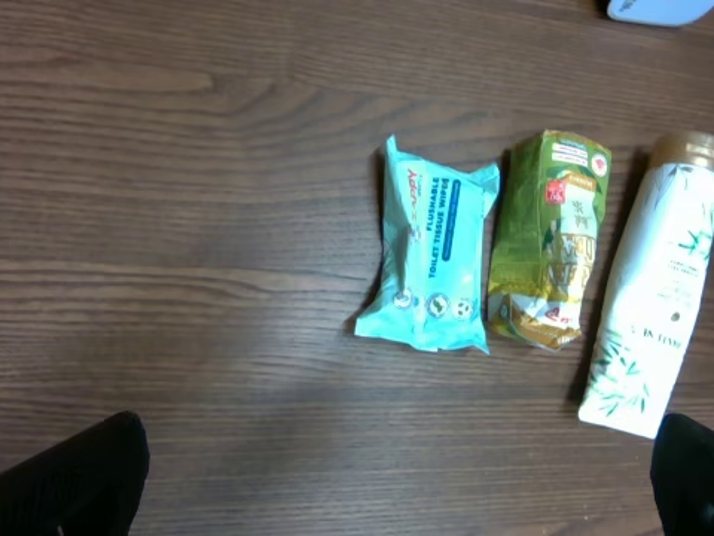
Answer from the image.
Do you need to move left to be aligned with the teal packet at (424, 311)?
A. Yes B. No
B

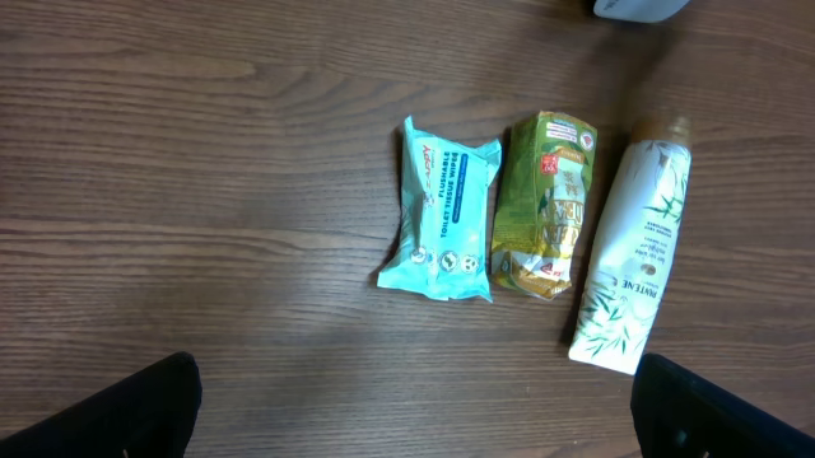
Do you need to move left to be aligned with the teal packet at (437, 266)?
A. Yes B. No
B

